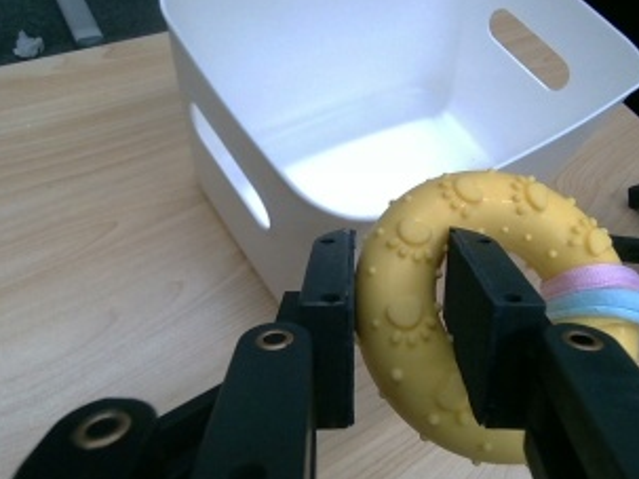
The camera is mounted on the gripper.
1. Say the depth of the empty bin at x=374, y=104. Answer in centimetres. Answer in a sentence.
It's 41.6 cm away.
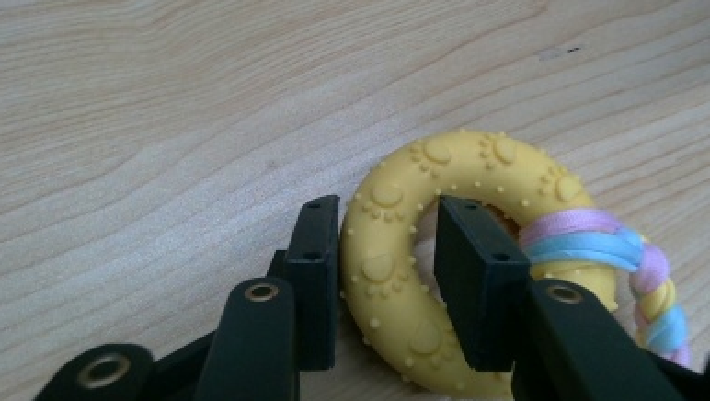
2. Say the depth of the surface at x=96, y=276. Answer in centimetres. Answer in a sentence.
It's 10.6 cm away.
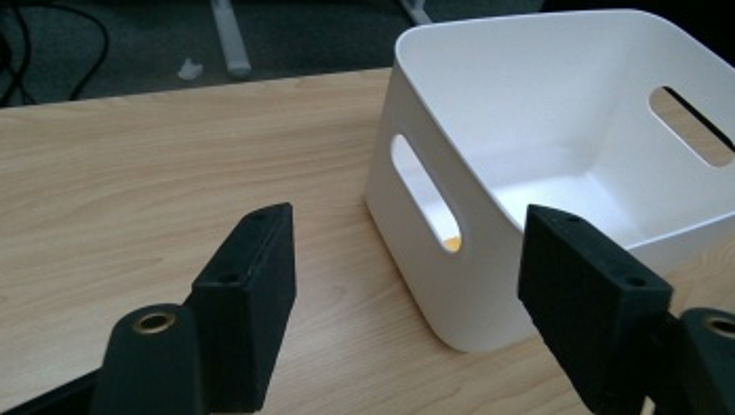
3. Say the depth of the bin at x=508, y=171. Answer in centimetres. Answer in a sentence.
It's 43.6 cm away.
